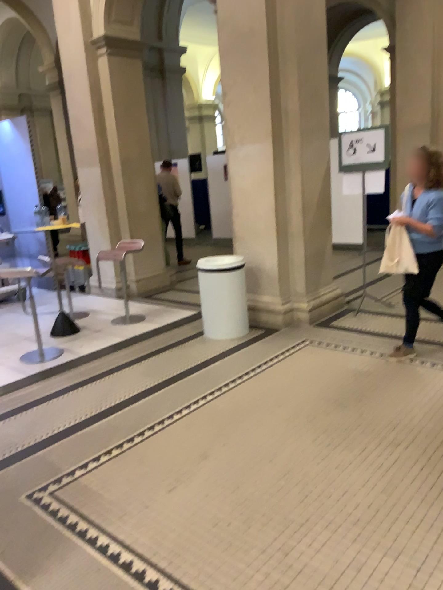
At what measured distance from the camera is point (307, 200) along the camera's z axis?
473cm

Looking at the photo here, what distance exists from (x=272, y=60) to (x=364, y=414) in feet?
10.3

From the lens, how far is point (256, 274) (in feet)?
16.3

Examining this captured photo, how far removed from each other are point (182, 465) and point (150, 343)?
214cm

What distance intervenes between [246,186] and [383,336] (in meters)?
1.88

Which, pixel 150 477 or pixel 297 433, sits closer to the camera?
pixel 150 477

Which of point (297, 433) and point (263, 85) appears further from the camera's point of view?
point (263, 85)

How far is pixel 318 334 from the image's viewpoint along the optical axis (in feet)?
14.9

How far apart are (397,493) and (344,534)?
1.25 ft

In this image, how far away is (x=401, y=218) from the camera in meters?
3.53

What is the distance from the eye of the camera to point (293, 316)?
4.89 metres

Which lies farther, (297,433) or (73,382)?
(73,382)

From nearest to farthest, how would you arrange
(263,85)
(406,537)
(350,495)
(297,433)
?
(406,537), (350,495), (297,433), (263,85)

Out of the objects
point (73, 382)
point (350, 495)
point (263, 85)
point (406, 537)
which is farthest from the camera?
point (263, 85)

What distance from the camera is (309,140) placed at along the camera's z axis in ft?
15.2

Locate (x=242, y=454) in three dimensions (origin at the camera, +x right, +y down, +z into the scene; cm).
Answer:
(11, 88, 270)

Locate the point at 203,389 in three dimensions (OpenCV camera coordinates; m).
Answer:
(-0.14, 0.70, 3.57)

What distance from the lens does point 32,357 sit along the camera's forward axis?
4.41 metres

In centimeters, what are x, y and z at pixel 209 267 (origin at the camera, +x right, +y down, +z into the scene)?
(-11, -24, 451)

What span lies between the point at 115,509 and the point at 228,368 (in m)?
1.73

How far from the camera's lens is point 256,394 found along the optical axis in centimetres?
342

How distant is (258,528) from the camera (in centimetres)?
213

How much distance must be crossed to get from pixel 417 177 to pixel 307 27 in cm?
193
